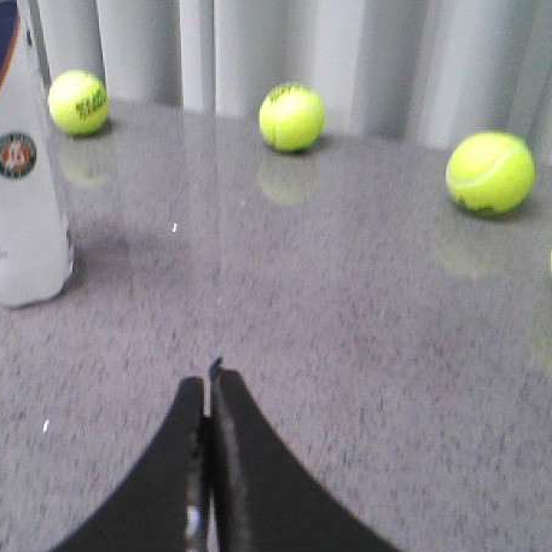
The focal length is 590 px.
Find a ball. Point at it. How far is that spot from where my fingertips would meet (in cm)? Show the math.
Where the fingertips would meet: pixel (215, 418), depth ≈ 11.7 cm
Ball: pixel (291, 117), depth ≈ 60.4 cm
Ahead = object depth − fingertip depth = 60.4 − 11.7 = 48.7 cm
Right of the fingertips ≈ 9.0 cm
Down from the fingertips ≈ -17.1 cm
Total distance = √(ahead² + right² + down²) = √(48.7² + 9.0² + (-17.1)²) = 52.4 cm
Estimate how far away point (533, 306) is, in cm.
41.5
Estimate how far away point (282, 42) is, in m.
0.694
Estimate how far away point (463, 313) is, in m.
0.411
